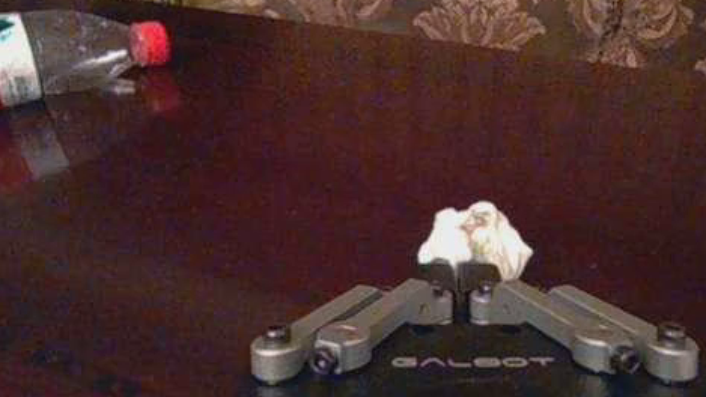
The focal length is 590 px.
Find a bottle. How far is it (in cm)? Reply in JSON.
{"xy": [11, 59], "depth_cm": 36.7}
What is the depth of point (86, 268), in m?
0.257
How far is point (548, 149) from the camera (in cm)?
34.7
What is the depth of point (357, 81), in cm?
42.9
